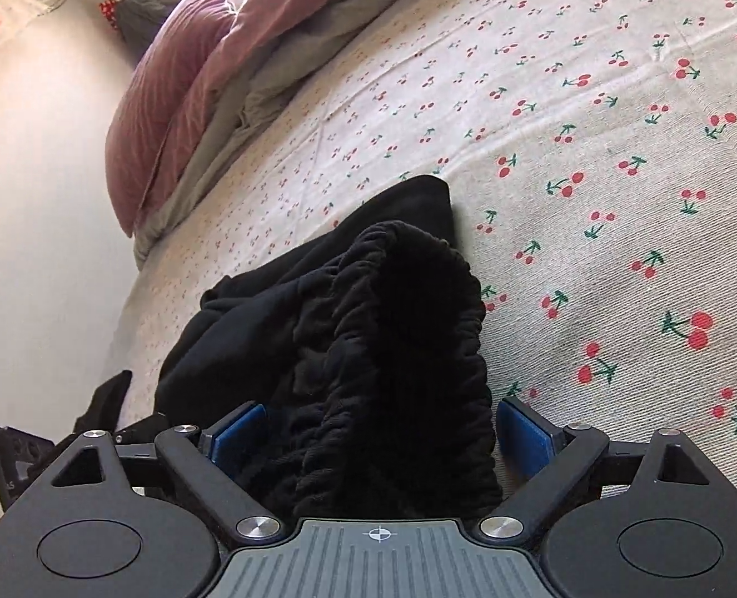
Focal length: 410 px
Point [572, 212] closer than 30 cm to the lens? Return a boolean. True
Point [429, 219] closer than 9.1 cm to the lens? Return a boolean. False
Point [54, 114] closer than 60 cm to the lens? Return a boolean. False
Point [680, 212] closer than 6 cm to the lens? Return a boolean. False
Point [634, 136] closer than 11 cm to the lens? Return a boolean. False
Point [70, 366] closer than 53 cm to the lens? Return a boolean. False
